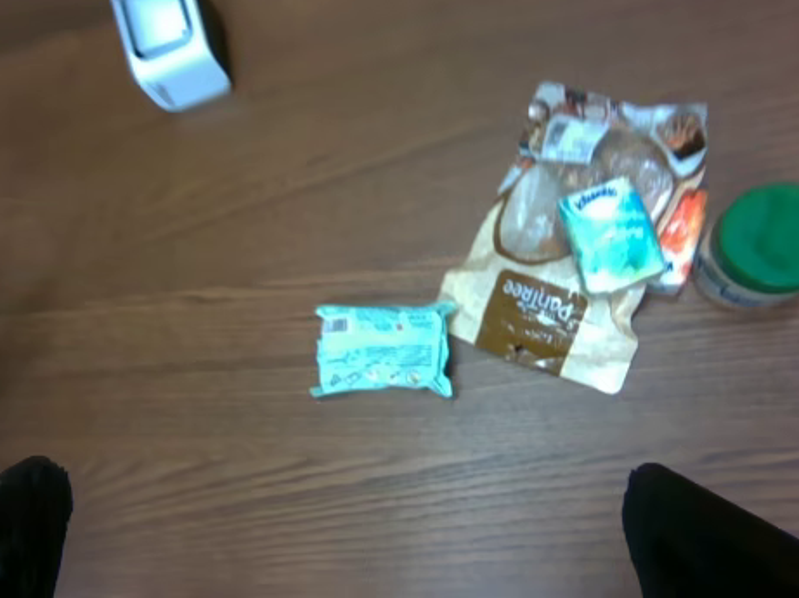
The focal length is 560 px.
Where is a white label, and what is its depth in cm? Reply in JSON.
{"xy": [572, 137], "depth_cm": 45.0}
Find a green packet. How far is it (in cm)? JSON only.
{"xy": [383, 352], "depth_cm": 45.9}
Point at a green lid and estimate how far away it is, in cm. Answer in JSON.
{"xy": [780, 236], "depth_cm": 33.4}
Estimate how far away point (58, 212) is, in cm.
65.7
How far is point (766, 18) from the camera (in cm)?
44.6
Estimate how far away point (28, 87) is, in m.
0.730
